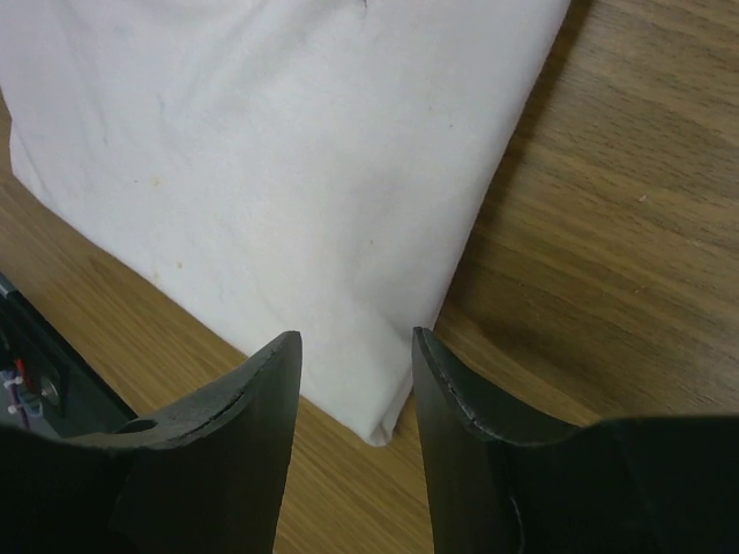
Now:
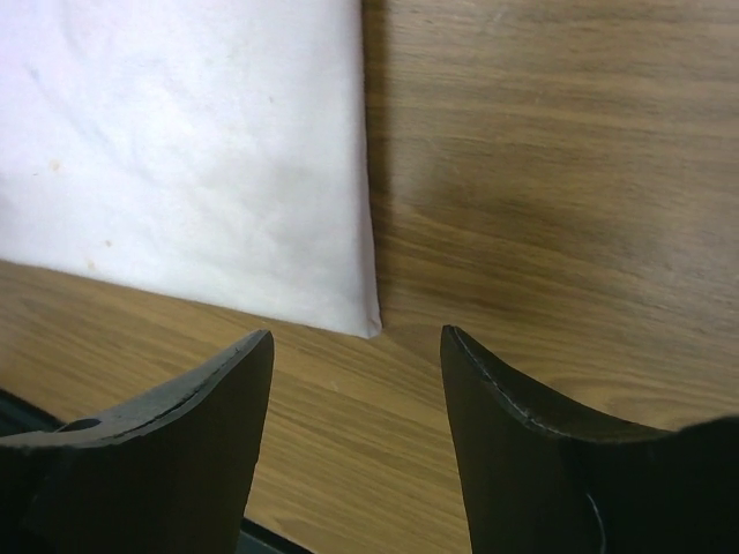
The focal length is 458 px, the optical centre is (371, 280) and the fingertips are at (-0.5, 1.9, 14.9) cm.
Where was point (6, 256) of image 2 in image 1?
[84, 231]
